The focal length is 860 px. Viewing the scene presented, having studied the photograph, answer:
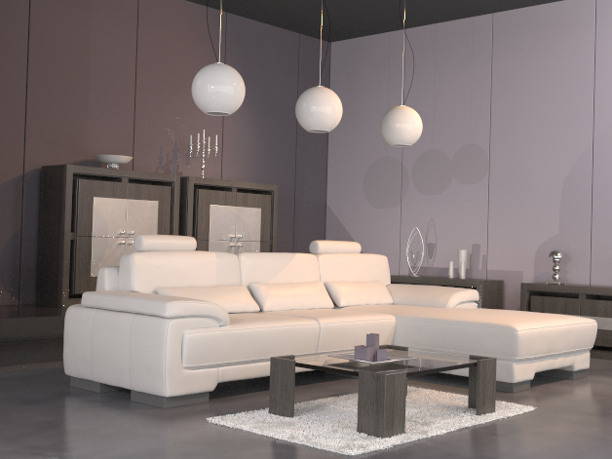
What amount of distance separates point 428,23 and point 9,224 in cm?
432

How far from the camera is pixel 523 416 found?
427cm

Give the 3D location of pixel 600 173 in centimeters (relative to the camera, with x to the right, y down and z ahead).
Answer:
(246, -46, 712)

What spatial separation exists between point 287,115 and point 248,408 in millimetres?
4940

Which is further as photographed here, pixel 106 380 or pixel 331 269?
pixel 331 269

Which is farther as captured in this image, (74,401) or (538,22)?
(538,22)

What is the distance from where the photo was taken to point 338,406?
14.2 feet

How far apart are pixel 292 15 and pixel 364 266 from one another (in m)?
3.01

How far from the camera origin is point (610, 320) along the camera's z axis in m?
6.59

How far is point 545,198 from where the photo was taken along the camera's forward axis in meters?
7.47

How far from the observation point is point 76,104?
23.1 feet

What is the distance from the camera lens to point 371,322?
5.33 m

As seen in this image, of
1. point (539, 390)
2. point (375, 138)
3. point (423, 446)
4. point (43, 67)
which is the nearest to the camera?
point (423, 446)

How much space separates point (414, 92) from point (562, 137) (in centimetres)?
169

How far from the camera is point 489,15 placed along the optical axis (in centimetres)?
791

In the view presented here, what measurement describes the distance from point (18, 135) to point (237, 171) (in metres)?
2.25

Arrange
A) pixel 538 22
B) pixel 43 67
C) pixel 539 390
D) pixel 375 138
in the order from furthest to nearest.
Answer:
pixel 375 138, pixel 538 22, pixel 43 67, pixel 539 390

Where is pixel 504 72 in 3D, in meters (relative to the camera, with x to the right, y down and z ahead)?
(1.80, -1.43, 7.78)

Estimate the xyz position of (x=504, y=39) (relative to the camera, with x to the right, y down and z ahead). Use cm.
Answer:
(181, -173, 780)

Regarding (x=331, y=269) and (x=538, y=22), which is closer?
(x=331, y=269)

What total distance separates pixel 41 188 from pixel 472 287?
3.82m

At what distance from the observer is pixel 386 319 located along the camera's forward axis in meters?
5.45

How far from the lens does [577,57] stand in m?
7.30
